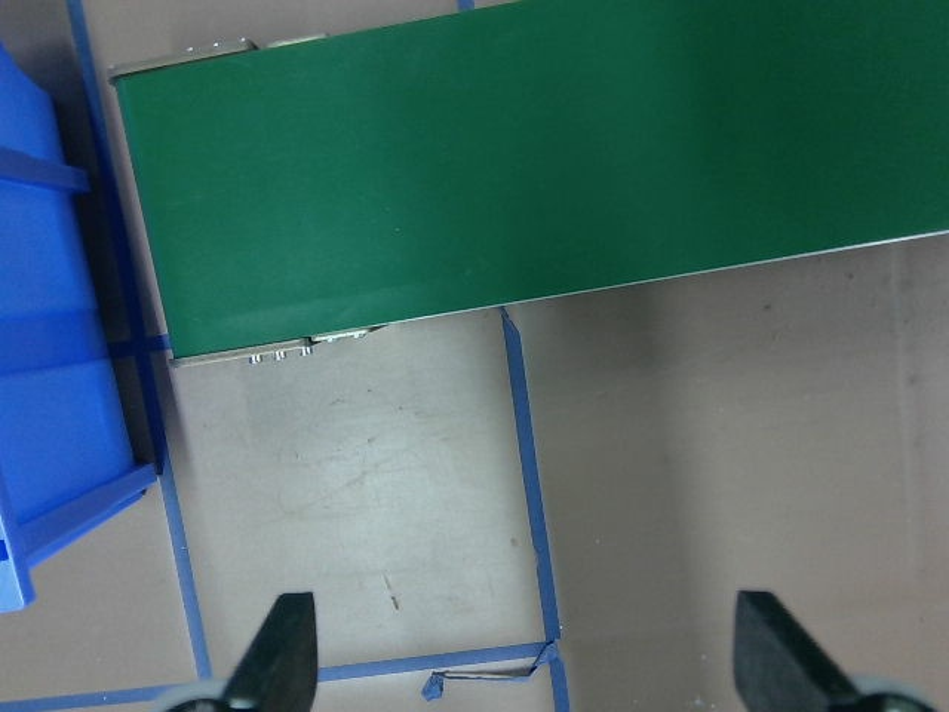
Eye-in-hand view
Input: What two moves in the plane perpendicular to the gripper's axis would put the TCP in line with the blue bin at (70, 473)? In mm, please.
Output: left: 243, down: 33
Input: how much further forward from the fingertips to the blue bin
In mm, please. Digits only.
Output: 221
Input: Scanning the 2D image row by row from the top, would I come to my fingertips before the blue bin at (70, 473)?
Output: no
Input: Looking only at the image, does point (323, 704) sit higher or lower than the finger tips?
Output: lower
